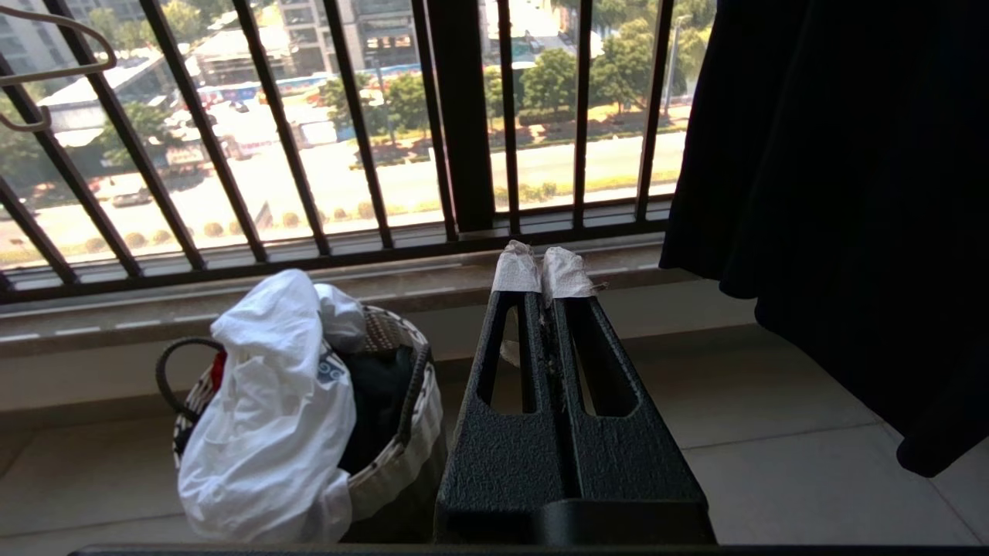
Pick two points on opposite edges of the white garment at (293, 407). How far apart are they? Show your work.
Real size ≈ 19.4 cm
Edges: (210, 403), (355, 410)
Apparent size = √((355 - 210)² + (410 - 403)²) = 145 px
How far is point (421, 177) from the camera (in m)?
0.966
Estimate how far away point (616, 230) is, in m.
0.988
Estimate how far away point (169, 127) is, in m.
0.831
